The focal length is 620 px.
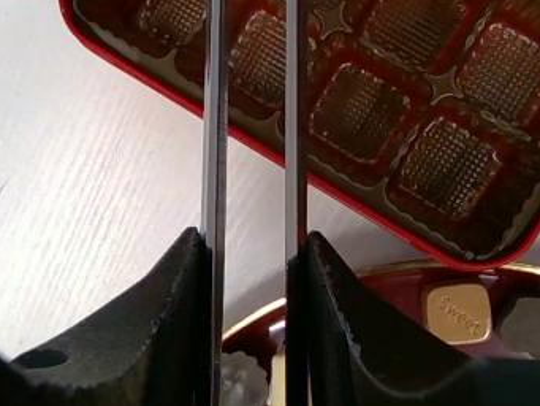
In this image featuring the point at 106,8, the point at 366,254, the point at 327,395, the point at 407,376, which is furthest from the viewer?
the point at 366,254

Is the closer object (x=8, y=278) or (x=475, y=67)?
(x=475, y=67)

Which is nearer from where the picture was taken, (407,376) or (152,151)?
(407,376)

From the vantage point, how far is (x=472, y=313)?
0.800 feet

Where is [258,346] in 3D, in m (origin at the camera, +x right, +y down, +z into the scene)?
(-0.005, 0.059, 0.257)

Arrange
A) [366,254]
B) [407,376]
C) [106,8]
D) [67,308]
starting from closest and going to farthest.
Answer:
[407,376]
[106,8]
[366,254]
[67,308]

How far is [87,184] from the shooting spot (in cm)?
27.9

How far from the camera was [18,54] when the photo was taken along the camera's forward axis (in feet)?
0.911

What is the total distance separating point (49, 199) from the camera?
0.928 feet

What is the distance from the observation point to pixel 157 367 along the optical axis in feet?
0.254

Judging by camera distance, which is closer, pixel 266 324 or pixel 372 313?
pixel 372 313

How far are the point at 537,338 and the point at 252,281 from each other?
115 millimetres

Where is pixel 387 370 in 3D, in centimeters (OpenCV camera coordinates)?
(1.3, 1.9, 7.2)

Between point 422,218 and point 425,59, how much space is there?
0.066 meters

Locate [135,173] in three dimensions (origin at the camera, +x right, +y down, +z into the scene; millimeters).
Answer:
(-60, -13, 275)

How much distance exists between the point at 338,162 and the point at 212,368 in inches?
5.38

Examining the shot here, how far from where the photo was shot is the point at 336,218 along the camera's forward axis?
0.861 feet

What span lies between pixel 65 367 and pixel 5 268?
24.2 cm

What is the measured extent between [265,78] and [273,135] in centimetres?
5.4

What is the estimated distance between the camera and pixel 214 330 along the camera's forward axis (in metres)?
0.131

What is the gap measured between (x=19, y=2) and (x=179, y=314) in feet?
0.757

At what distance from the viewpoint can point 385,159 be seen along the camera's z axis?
0.816ft

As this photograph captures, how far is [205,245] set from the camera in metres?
0.135
